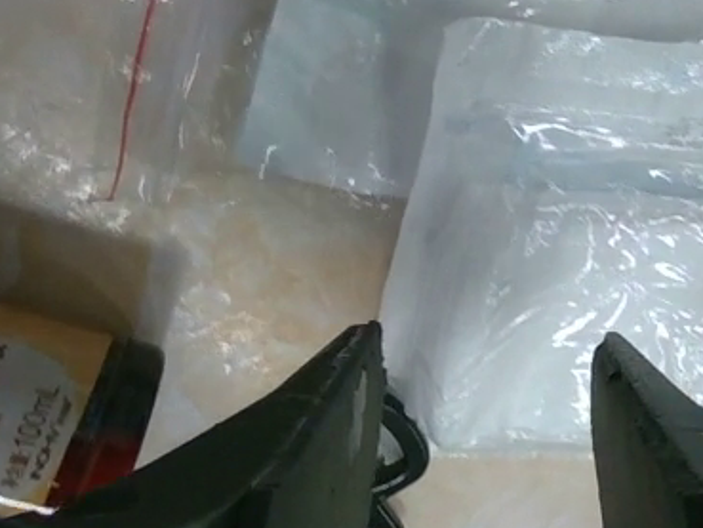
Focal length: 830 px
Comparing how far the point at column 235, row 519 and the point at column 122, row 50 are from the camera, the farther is the point at column 122, row 50.
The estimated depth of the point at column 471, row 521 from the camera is 218 millimeters.
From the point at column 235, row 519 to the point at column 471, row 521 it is 158 millimeters.
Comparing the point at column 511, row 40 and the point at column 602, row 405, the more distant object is the point at column 511, row 40.
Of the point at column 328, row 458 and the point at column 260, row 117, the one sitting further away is the point at column 260, row 117.
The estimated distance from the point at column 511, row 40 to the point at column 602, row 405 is 71 millimeters.
